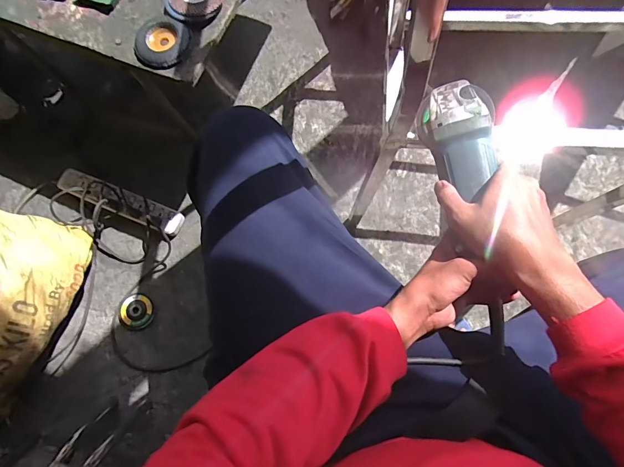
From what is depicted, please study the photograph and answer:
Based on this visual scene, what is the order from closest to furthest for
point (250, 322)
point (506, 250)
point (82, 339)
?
point (506, 250) < point (250, 322) < point (82, 339)

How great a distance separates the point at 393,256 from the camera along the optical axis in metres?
0.928

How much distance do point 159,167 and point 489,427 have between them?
0.940 m

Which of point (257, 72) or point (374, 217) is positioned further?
point (257, 72)

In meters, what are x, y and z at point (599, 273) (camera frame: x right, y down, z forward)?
(0.378, 0.052, 0.474)

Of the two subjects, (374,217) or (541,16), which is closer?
(541,16)

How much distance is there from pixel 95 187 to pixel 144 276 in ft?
0.850

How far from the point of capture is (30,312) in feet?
2.421

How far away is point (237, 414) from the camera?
10.52 inches

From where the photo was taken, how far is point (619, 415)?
271 mm

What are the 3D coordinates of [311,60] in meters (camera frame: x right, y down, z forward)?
(-0.001, -0.508, 1.059)

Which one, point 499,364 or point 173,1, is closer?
point 499,364

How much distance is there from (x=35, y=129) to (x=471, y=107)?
116.3 cm

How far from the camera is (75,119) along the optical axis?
3.396ft

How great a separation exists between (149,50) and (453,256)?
57.9 centimetres

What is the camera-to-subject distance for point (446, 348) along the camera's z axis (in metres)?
0.396

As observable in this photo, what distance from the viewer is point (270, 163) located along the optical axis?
391 mm

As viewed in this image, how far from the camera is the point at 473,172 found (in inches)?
14.94

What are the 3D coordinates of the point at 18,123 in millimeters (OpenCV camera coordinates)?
(-826, -310, 1015)

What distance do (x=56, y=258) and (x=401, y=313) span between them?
0.792 metres

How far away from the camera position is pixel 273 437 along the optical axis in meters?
0.267

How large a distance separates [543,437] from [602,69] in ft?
3.577

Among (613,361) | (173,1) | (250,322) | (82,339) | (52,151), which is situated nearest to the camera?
(613,361)
